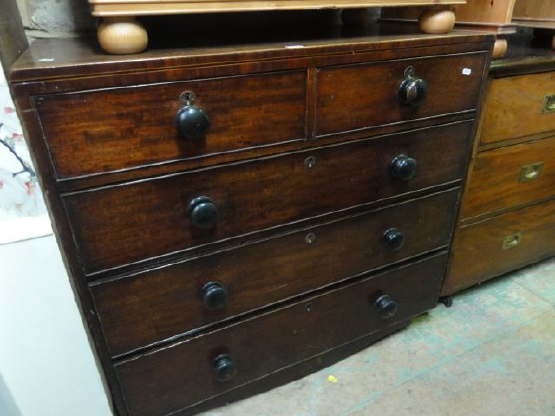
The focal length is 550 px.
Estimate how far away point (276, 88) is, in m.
1.23
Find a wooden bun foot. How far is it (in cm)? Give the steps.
Pixel: (122, 35)
Edges: (98, 31), (147, 39)
Size in pixels = √((147 − 98)² + (39 − 31)²) = 50 px
True size ≈ 10.0 cm
Distance = focal length × true size / size in pixels = 550 × 10.0 / 50 = 110.0 cm
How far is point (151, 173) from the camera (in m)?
1.18
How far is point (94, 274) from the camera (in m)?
1.21
